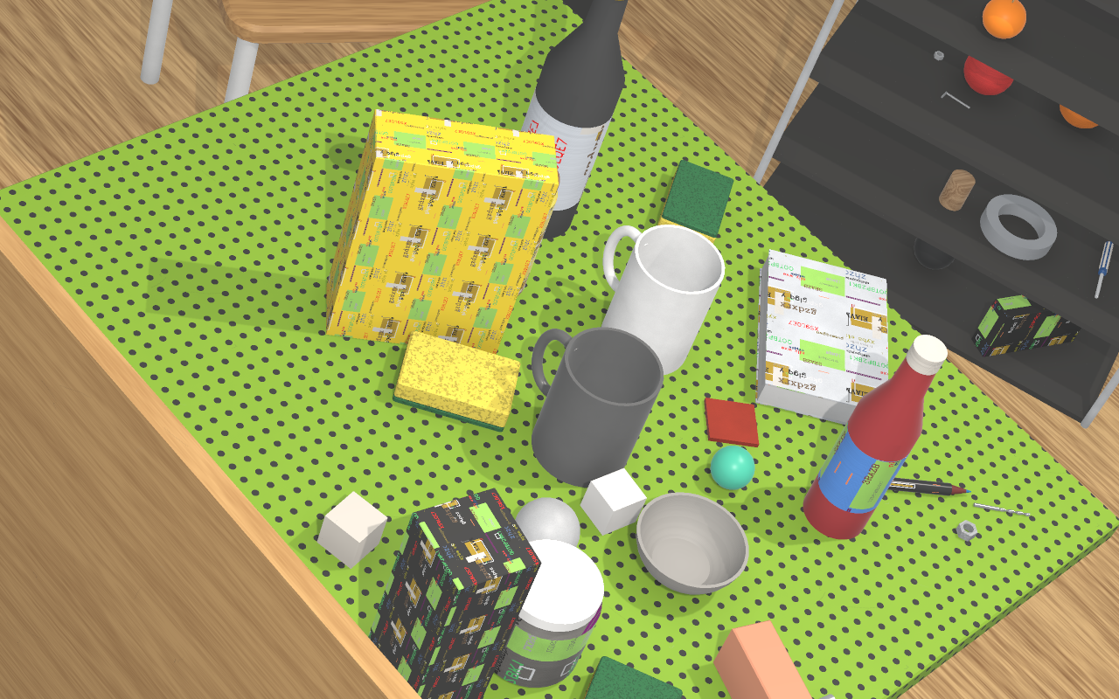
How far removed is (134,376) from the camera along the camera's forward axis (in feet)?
5.464

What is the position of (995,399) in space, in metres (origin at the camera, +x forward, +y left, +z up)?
(3.378, -0.663, -0.076)

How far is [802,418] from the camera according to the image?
2081 millimetres

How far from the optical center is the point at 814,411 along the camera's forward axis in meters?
2.083

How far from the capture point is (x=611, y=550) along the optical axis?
1.918 metres

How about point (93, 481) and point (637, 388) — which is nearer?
point (93, 481)

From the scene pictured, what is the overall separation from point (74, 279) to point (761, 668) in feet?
2.268

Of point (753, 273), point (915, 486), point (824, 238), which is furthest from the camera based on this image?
point (824, 238)

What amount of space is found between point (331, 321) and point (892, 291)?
5.414 feet

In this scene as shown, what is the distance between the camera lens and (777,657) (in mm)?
1820

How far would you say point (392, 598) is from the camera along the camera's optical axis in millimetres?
1688

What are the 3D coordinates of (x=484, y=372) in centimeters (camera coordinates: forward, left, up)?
(197.6, 6.7, -2.1)

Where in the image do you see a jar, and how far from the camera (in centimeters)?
(553, 617), 173.5 centimeters

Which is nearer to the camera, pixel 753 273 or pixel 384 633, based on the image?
pixel 384 633

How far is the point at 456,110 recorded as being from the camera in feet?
7.336

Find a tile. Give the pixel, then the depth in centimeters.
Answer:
(731, 422), 204.7 centimeters

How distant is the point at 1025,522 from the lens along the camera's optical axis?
2068mm

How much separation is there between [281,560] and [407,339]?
0.449 metres

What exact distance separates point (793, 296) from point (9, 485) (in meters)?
0.760
